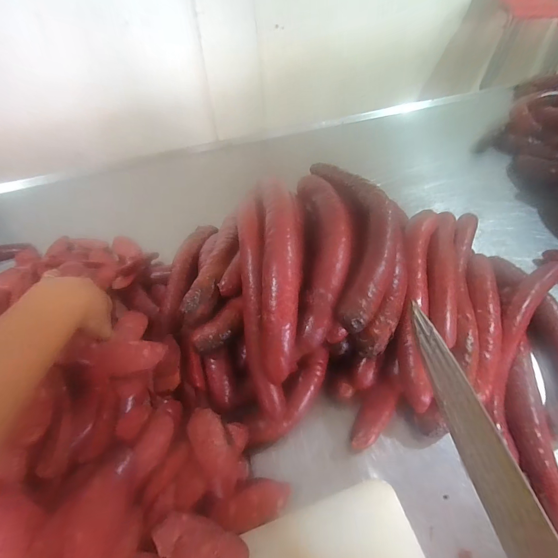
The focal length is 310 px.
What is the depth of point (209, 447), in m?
0.32
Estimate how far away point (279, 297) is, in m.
0.32
